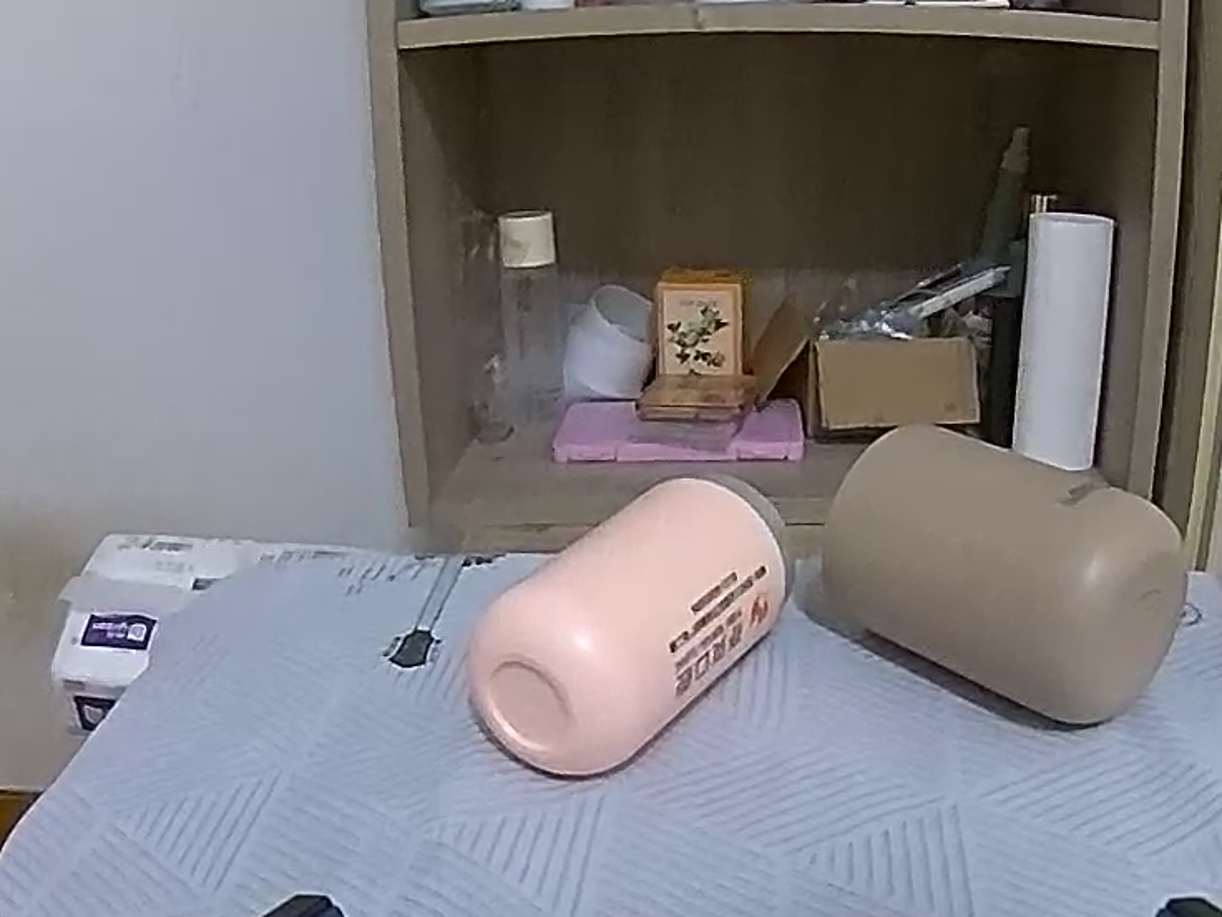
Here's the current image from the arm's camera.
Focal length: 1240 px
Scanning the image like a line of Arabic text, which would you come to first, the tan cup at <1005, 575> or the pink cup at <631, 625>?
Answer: The tan cup.
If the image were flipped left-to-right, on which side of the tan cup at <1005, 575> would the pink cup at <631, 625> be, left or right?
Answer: Right.
